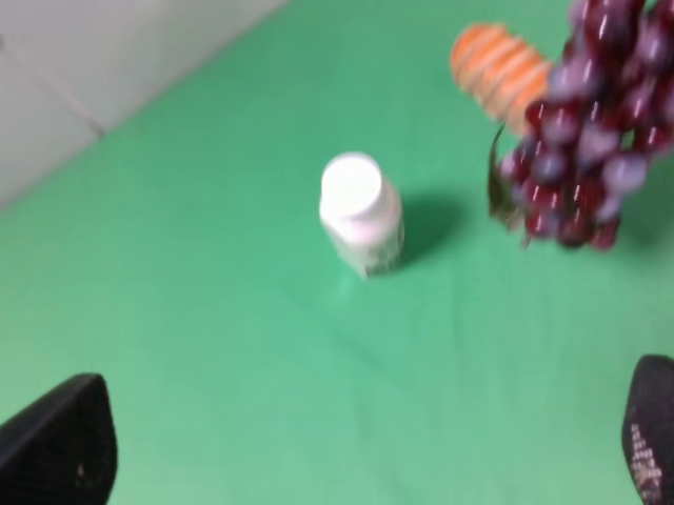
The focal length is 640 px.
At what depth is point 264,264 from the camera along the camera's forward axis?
0.553m

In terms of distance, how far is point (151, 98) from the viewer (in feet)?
2.063

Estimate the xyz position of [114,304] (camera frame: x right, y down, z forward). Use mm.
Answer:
(-193, 48, 561)

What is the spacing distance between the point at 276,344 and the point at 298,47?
283 mm

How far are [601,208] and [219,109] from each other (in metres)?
0.383

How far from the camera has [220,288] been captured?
55.2cm

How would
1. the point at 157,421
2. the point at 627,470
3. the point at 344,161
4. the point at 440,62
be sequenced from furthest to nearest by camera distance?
the point at 440,62
the point at 157,421
the point at 627,470
the point at 344,161

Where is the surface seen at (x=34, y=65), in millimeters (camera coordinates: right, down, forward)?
(-259, -158, 557)

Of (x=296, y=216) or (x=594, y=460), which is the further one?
(x=296, y=216)

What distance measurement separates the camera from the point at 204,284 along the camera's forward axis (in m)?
0.555

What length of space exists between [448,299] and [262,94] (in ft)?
0.846

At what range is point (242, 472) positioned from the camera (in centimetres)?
50.5

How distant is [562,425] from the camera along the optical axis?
1.592 feet

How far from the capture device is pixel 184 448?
0.516m

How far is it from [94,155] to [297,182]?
201 mm

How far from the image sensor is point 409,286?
0.530 meters

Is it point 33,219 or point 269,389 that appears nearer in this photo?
point 269,389

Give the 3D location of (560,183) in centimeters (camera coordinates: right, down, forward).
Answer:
(11.8, -3.4, 33.8)

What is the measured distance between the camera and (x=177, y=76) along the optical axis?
2.068 feet

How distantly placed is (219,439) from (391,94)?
33.3 centimetres

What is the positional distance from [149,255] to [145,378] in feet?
0.354

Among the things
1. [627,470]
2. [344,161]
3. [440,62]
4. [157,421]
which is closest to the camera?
[344,161]
